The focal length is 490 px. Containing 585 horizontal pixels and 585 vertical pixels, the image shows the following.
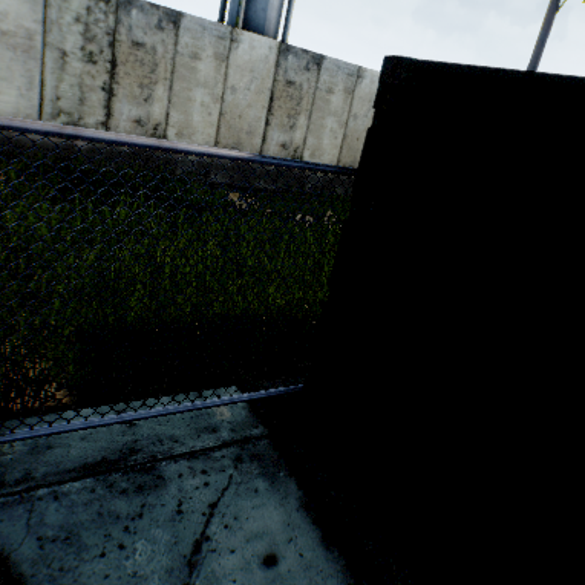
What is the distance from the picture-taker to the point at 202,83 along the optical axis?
36.4 ft

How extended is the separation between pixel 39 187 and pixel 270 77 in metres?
5.99

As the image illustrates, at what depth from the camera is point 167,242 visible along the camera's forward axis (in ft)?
24.7

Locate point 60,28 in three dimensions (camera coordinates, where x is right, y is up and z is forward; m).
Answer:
(-4.43, 5.12, 9.43)

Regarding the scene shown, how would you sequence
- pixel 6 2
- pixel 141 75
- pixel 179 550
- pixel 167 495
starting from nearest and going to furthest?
1. pixel 179 550
2. pixel 167 495
3. pixel 6 2
4. pixel 141 75

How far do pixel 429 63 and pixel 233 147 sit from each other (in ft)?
31.7

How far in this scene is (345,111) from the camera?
1312 cm

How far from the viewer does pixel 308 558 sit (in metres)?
3.14

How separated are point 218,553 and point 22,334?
279 cm

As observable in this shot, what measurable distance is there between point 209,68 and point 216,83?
0.37 meters

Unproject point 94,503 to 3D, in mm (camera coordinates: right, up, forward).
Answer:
(-1209, -1282, 3230)

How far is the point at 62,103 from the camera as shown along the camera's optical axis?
10.0 metres

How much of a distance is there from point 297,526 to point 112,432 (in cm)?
152

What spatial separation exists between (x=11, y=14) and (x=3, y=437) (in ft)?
29.2

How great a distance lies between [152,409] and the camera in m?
3.82

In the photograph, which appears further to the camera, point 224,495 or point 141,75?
point 141,75

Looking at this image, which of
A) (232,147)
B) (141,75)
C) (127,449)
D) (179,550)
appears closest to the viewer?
(179,550)

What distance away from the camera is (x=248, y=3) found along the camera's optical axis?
27701 millimetres

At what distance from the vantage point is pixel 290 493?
3578 millimetres

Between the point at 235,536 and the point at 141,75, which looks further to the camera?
the point at 141,75

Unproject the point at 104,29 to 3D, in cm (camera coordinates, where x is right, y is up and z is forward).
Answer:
(-373, 530, 976)

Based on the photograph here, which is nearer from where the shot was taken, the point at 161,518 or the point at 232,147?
the point at 161,518

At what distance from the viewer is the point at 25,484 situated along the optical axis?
3264mm
